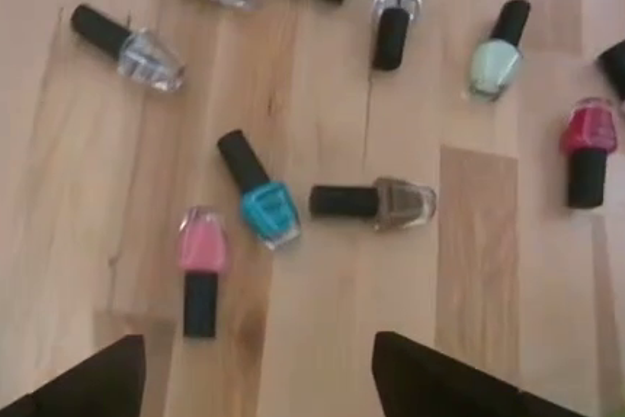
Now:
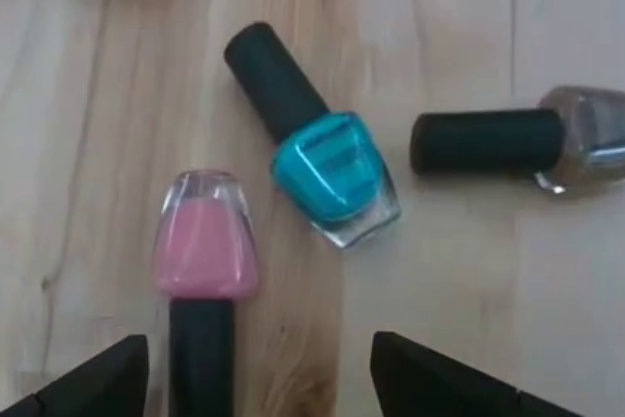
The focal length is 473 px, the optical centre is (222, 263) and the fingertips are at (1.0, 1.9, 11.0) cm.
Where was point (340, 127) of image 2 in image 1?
[275, 189]
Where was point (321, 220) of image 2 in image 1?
[263, 234]
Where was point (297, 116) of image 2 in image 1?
[253, 182]
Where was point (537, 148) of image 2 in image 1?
[367, 208]
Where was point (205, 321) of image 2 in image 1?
[202, 284]
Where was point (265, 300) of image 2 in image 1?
[232, 273]
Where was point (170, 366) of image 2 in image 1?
[184, 305]
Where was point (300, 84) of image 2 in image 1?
[256, 165]
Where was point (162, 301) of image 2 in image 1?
[180, 273]
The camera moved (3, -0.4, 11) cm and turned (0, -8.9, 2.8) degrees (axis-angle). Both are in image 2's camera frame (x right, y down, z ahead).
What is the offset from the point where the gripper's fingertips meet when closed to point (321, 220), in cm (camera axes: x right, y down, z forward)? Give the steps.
In image 1: (263, 234)
Lens distortion: small, but the point shifts too little to triangulate reliably
Depth by eye ~ 11.6 cm
Right of the camera = (x - centre x) * depth / focal length = (321 - 222) * 11.6 / 473 = 2.4 cm
Down from the camera = (y - centre y) * depth / focal length = (220 - 263) * 11.6 / 473 = -1.1 cm
From the fingertips = (right, down, depth) - fingertips = (2.4, -1.1, 11.6) - (1.0, 1.9, 11.0) = (1.4, -3.0, 0.6) cm
Between the fingers? no
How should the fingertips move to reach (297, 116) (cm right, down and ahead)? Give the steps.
In image 1: (253, 182)
Lens distortion: small
With the camera's turn undone = (253, 182) rotated by (0, 8.9, -2.8) degrees = (324, 177)
Shift in y = 177 - 116 = 61 px
Pixels from centre = 177 - 263 = -86 px
Depth = (focal length * move down - pixels from centre * move ahead) / shift = (473 * (-0.4) - (-86) * 11) / 61 = (-189.2 - (-946)) / 61 = 756.8 / 61 = 12.4 cm
Right of the camera = (x - centre x) * depth / focal length = (297 - 222) * 12.4 / 473 = 2.0 cm
Down from the camera = (y - centre y) * depth / focal length = (116 - 263) * 12.4 / 473 = -3.9 cm
From the fingertips = (right, down, depth) - fingertips = (2.0, -3.9, 12.4) - (1.0, 1.9, 11.0) = (1.0, -5.8, 1.4) cm
Between the fingers? no
